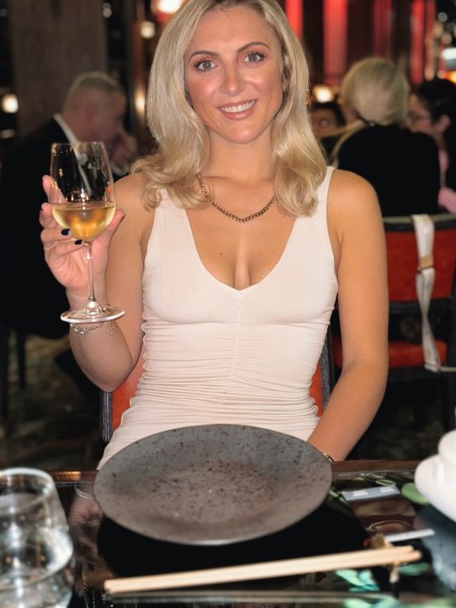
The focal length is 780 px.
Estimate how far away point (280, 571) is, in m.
0.817
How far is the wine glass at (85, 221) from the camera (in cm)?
144.5
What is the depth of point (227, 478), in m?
0.968
